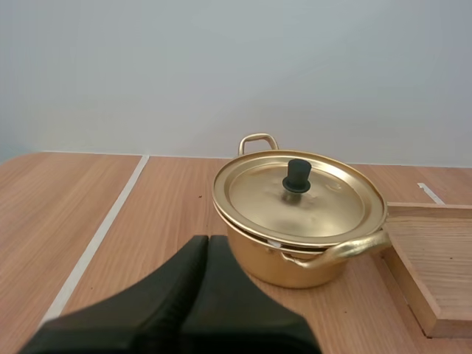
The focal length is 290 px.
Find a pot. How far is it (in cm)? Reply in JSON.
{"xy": [295, 254], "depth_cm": 22.5}
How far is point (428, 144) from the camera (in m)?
0.484
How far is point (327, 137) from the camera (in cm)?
47.8
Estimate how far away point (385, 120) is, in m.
0.462
